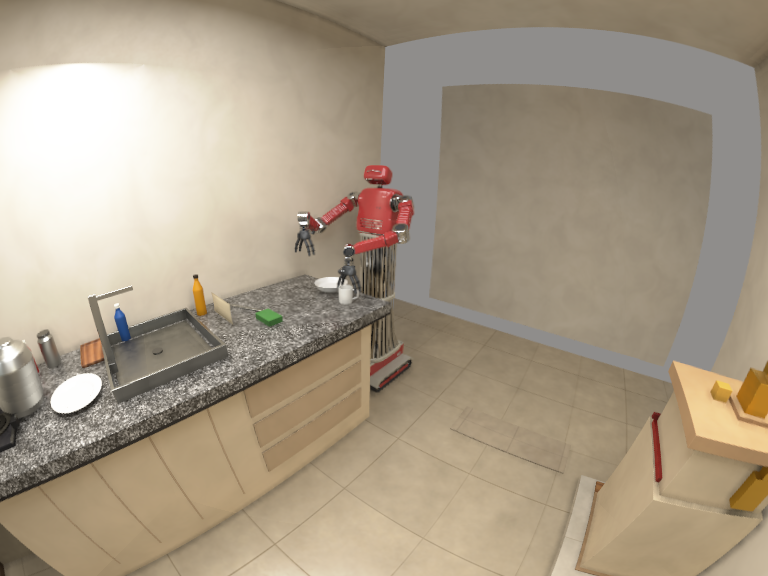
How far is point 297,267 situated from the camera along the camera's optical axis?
2.258 meters

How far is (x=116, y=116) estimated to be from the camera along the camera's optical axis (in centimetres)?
95.8

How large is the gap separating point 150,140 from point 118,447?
145.0 centimetres

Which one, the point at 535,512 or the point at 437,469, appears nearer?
the point at 535,512

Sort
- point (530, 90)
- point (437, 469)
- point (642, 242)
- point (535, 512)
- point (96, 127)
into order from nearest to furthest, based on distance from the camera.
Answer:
point (96, 127) → point (535, 512) → point (437, 469) → point (642, 242) → point (530, 90)

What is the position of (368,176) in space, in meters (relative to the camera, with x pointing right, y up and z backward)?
(-0.109, 0.782, -2.064)

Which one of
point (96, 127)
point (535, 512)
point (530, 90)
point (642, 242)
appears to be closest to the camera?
point (96, 127)

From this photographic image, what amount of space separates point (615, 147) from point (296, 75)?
3204 mm

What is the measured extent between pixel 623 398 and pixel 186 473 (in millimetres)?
3385

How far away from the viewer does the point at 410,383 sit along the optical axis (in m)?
2.567

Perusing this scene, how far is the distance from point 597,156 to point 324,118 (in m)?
2.851

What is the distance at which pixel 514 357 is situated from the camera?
296.3 cm

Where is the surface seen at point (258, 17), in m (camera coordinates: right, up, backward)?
(-0.817, 1.760, -1.335)

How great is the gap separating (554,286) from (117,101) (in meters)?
4.251

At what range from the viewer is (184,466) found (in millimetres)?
992

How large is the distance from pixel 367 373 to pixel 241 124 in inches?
71.02

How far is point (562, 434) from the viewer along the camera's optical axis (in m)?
1.896

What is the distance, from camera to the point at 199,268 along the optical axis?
5.318 ft

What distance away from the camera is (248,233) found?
1847mm

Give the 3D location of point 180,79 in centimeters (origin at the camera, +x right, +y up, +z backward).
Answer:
(-112.2, 115.0, -115.9)

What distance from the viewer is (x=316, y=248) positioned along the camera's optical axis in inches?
93.18

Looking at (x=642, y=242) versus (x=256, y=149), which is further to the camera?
(x=642, y=242)

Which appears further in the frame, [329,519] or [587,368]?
[587,368]
